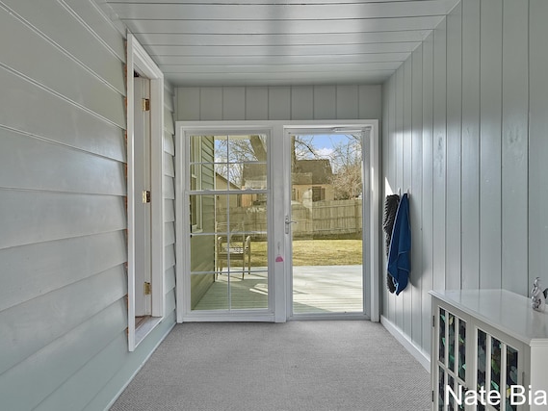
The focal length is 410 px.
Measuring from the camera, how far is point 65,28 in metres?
1.88

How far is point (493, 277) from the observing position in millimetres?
2014

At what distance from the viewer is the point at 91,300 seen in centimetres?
210

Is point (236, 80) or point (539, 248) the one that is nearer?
point (539, 248)

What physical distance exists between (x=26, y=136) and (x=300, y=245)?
3036 mm

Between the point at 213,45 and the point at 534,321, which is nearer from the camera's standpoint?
the point at 534,321

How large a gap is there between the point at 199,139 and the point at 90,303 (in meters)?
2.39

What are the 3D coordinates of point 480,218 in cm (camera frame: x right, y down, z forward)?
(108, 7, 214)

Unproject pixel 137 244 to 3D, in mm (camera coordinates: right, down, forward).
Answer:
(-1137, 320, 3404)

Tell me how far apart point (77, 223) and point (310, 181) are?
8.76 feet

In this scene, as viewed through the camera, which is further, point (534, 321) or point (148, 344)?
point (148, 344)

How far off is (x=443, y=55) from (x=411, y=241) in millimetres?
1374

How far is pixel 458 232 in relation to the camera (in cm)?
238

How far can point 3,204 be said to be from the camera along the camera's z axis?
142 cm

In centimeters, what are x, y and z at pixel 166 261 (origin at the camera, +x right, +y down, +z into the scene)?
(-97, 50, 369)

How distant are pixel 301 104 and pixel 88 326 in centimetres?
287

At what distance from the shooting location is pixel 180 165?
407 centimetres

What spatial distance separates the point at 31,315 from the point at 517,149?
2132mm

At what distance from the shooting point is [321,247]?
4256 millimetres

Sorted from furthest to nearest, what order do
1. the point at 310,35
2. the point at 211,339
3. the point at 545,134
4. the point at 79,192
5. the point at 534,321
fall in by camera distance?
the point at 211,339 > the point at 310,35 > the point at 79,192 > the point at 545,134 > the point at 534,321

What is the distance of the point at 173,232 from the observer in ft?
13.2

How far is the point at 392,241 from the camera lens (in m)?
3.26

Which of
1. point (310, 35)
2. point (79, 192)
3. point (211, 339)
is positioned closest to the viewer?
point (79, 192)
